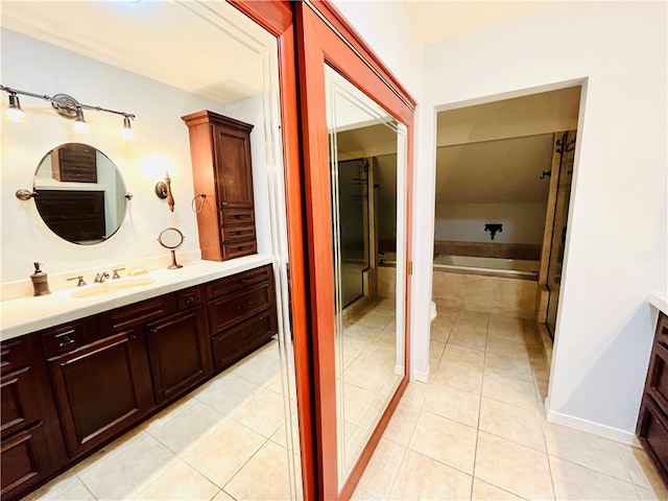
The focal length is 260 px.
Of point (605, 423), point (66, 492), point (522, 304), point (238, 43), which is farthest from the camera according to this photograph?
point (522, 304)

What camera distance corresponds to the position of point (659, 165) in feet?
4.24

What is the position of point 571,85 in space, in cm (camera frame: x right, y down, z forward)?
(134, -93, 147)

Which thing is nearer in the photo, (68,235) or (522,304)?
(68,235)

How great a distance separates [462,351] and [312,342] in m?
2.09

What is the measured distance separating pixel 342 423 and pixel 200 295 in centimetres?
104

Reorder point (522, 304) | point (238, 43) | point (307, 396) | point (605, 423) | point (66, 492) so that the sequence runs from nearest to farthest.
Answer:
point (238, 43) → point (307, 396) → point (66, 492) → point (605, 423) → point (522, 304)

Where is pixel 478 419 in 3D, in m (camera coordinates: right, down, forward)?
(0.95, 1.11, 1.71)

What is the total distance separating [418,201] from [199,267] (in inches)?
58.0

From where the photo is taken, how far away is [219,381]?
1596mm

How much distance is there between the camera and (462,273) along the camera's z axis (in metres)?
3.32

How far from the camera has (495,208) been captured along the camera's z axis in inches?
160

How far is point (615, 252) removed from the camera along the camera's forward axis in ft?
4.65

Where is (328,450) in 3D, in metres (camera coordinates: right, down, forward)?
(-0.02, 0.82, 1.07)

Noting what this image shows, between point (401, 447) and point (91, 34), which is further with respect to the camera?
point (401, 447)

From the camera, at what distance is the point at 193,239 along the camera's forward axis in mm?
1302

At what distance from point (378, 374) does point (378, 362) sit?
4.3 inches

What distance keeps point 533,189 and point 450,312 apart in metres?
2.03

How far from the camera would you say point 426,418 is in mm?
1747

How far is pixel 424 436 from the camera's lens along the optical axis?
1603 mm

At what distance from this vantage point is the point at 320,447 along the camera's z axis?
1.03 metres

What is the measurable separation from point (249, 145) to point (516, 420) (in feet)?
7.36

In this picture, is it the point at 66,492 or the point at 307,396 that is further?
the point at 66,492
